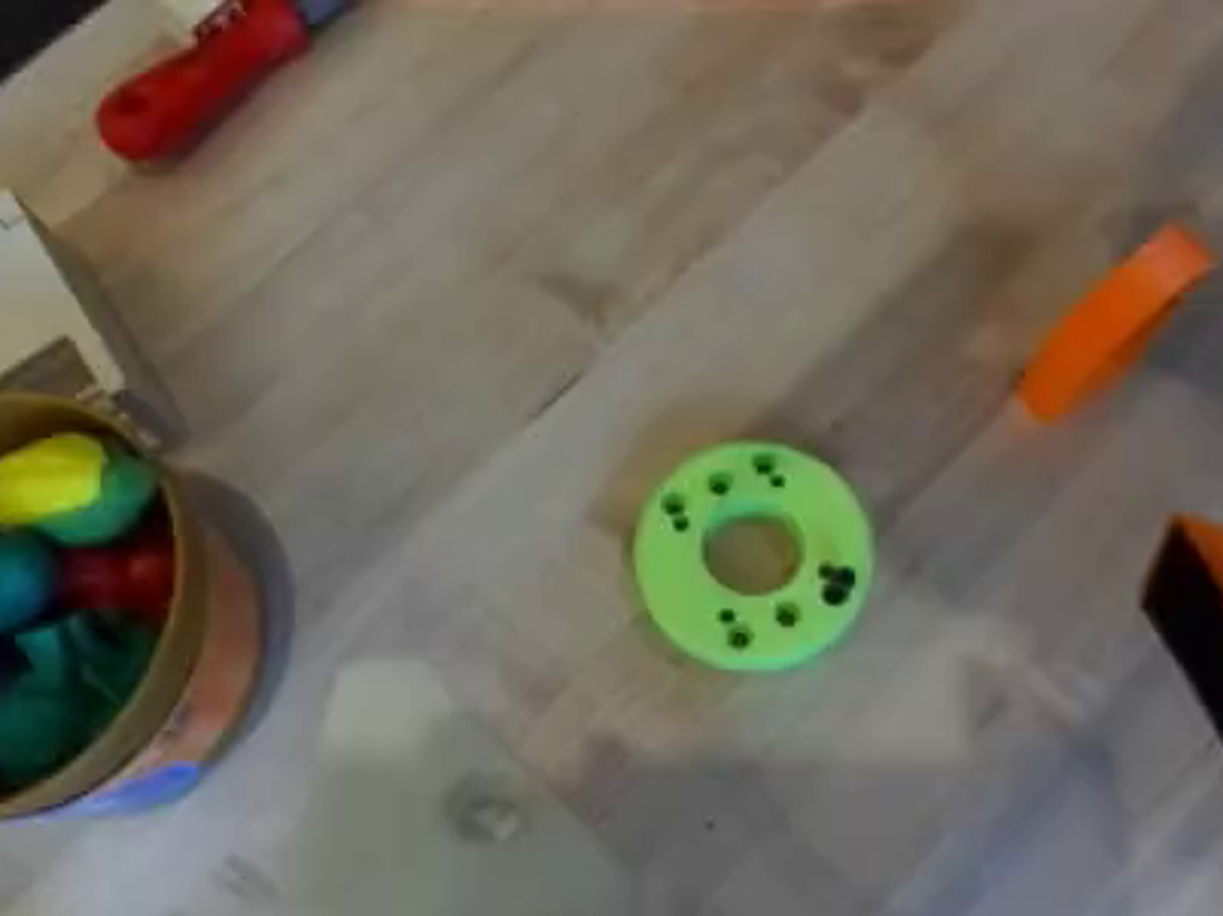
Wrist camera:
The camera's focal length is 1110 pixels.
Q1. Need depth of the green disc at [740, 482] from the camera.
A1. 44.3cm

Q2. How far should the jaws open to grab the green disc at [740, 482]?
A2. 9.2cm

